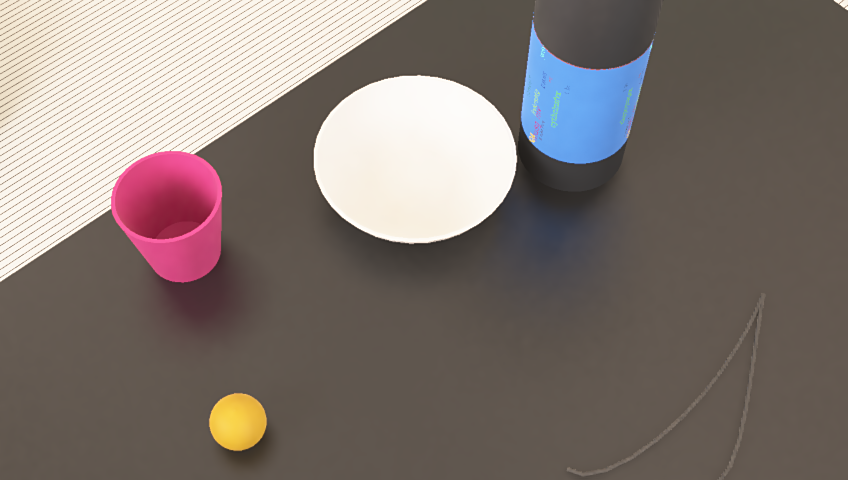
At what distance from the camera does the bowl at pixel (415, 159) appear? -> about 96.4 cm
Find the distance between the cup at pixel (171, 211) and the camera. -> about 92.1 cm
i need the depth for the ball at pixel (237, 421) -> about 80.8 cm
Distance of the spot at pixel (794, 340) from the lens? -> about 88.4 cm
How much distance separates the camera from the spot at pixel (620, 165)? -> about 96.6 cm
Depth order question: does the spot at pixel (86, 115) come after the spot at pixel (391, 328) going away from the camera? Write 1 for yes and 0 for no. -> 1
How far off is the spot at pixel (494, 204) from whoever took this picture? -> about 89.9 cm
